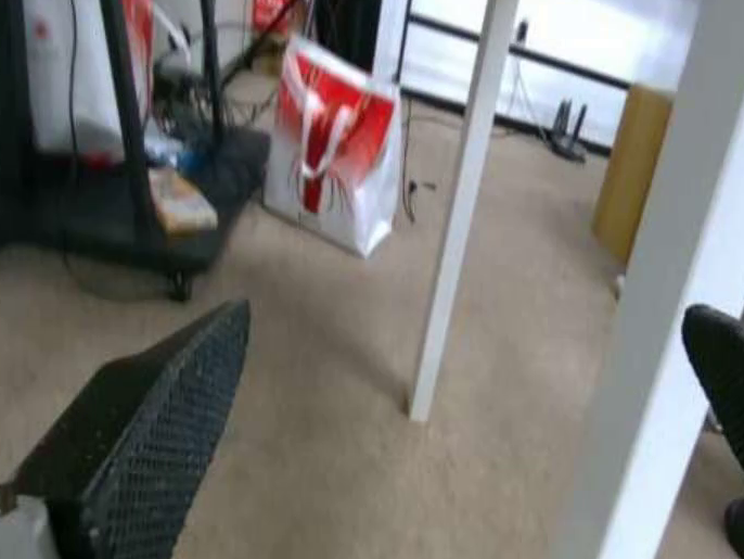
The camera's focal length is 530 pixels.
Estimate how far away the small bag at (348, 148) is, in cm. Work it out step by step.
Actual size ≈ 30.9 cm
Opposite edges: (272, 137), (400, 156)
Size in pixels = √((400 − 272)² + (156 − 137)²) = 129 px
Distance from the camera = focal length × actual size / size in pixels = 530 × 30.9 / 129 = 127.0 cm
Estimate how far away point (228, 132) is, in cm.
141.4
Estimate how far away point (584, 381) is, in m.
1.09
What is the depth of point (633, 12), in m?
2.83
